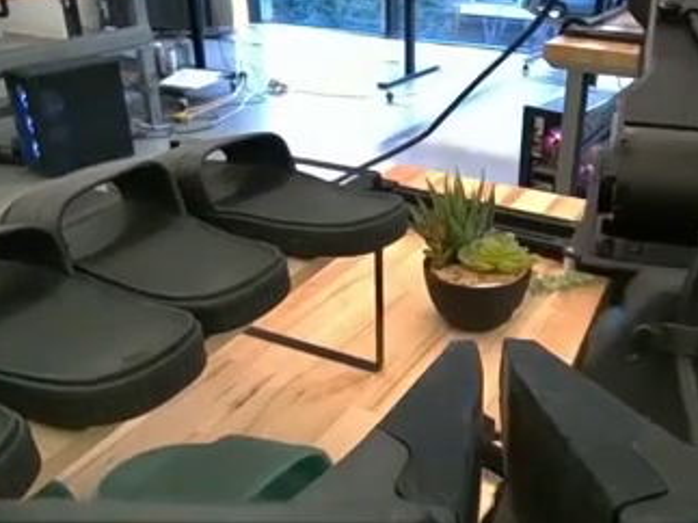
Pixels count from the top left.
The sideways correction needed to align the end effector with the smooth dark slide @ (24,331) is 21 cm left.
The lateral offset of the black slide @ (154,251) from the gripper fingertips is 18 cm left.
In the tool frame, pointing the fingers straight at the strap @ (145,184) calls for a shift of 20 cm left and 6 cm down.
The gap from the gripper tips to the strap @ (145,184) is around 42 cm.
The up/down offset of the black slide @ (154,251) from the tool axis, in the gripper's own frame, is 9 cm down.
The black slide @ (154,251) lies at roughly 42 cm from the camera.
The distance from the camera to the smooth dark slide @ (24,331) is 33 cm.
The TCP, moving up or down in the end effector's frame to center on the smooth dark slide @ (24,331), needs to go 10 cm down.
